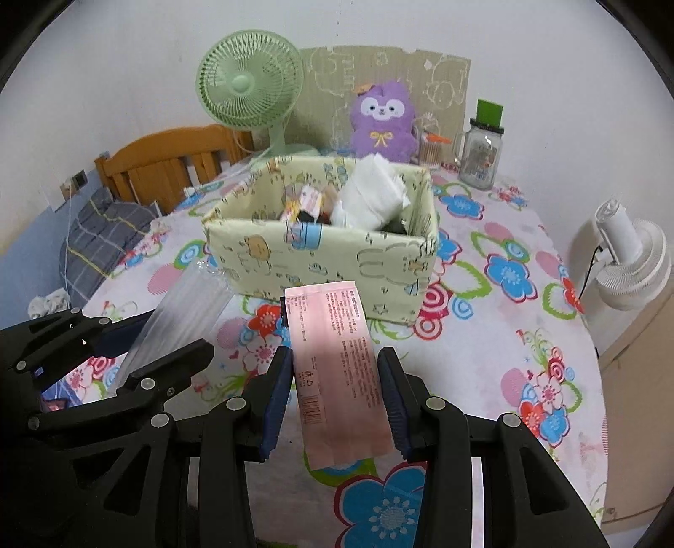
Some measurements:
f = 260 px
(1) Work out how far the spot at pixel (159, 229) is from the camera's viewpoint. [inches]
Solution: 15.3 in
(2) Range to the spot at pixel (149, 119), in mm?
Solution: 607 mm
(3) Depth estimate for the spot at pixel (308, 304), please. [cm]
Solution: 13.4 cm
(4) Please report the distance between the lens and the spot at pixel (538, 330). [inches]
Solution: 8.6 in
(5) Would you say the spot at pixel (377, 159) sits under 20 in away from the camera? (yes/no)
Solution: yes
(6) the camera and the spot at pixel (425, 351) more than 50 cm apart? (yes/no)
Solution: no
